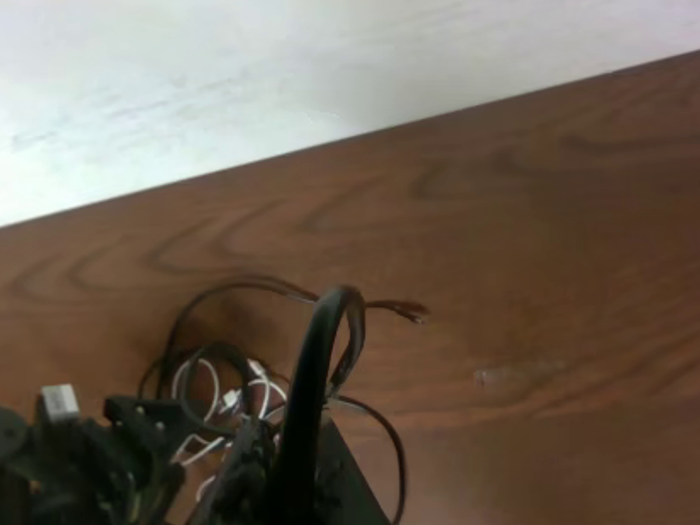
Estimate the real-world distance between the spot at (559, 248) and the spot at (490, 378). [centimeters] 15.1
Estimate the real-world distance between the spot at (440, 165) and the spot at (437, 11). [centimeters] 17.0
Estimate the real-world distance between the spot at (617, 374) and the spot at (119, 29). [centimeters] 54.9
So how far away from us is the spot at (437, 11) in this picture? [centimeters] 53.2
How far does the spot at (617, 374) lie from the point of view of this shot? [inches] 20.9
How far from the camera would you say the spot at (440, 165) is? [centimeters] 64.4
